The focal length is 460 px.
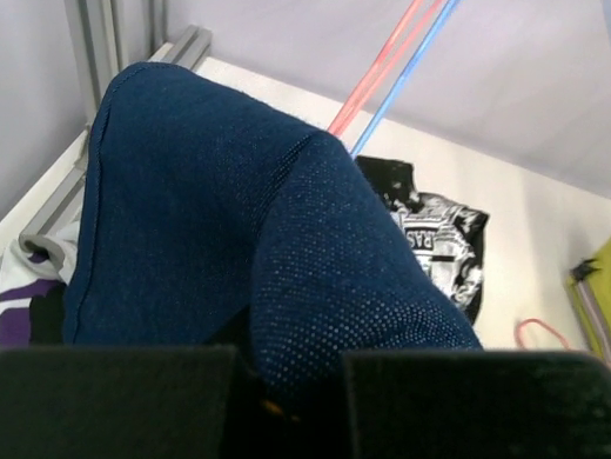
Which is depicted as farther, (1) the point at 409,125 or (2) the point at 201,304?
(1) the point at 409,125

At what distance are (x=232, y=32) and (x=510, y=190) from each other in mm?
517

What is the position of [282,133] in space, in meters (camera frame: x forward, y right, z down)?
(0.117, -0.006, -0.025)

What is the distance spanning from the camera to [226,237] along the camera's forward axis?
126 mm

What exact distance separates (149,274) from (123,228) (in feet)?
0.069

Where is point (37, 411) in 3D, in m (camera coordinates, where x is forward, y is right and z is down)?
(0.032, -0.019, 0.013)

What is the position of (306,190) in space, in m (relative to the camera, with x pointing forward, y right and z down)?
(0.099, 0.000, -0.009)

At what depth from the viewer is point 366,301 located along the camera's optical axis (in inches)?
2.97

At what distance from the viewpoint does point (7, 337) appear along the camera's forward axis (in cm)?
30.3

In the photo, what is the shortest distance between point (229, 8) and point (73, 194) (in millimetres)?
390

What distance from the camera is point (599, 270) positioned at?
0.595 meters

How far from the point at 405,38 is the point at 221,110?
616 millimetres

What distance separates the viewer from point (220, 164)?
0.404ft

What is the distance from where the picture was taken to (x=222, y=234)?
127mm

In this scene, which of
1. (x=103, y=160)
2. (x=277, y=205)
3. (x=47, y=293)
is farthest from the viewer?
(x=47, y=293)

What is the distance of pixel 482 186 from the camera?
72.5 cm

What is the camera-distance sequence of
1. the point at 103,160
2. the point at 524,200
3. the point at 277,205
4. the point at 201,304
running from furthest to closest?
the point at 524,200, the point at 103,160, the point at 201,304, the point at 277,205

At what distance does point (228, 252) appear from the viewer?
0.127 metres

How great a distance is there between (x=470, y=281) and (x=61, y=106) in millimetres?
513

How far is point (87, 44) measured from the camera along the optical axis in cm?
43.6

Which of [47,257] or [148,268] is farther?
[47,257]

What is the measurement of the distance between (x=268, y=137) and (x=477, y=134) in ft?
2.400

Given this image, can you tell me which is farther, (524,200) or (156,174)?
(524,200)
